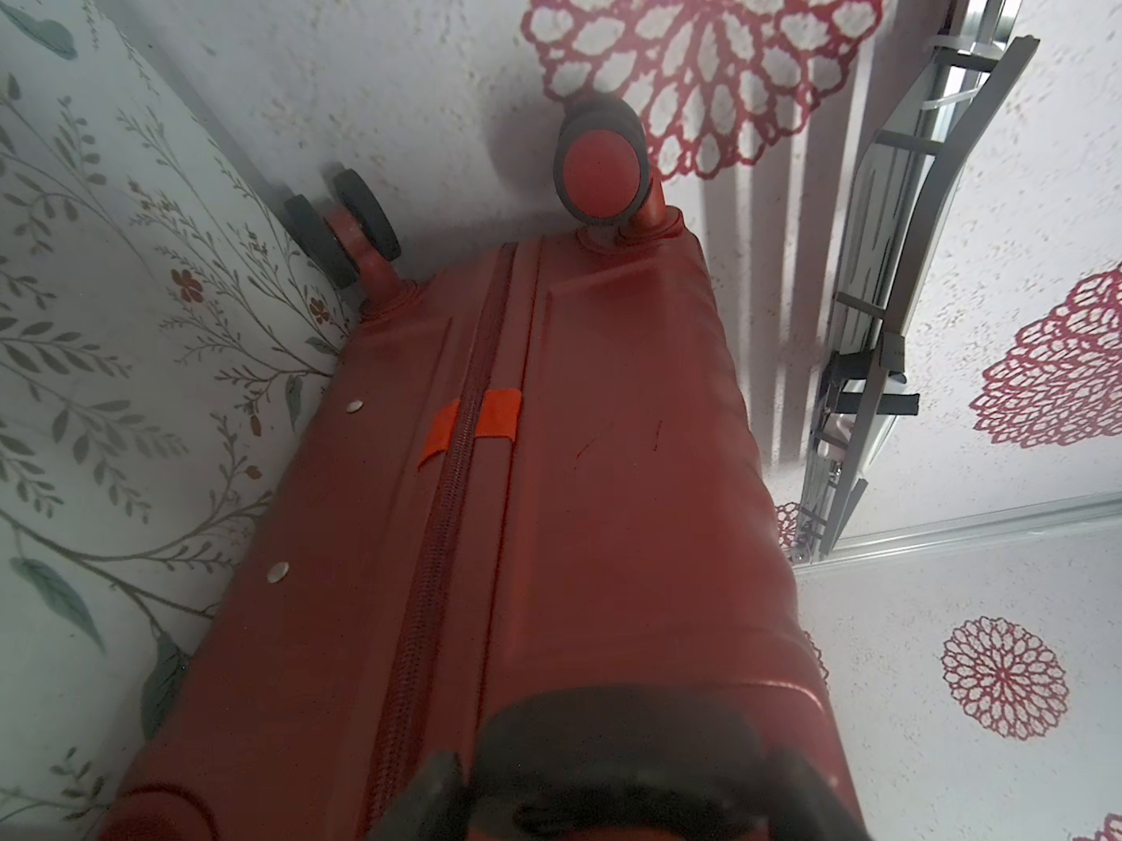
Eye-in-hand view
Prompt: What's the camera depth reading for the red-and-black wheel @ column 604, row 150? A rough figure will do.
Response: 299 millimetres

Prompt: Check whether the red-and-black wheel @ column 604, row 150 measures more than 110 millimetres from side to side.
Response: No

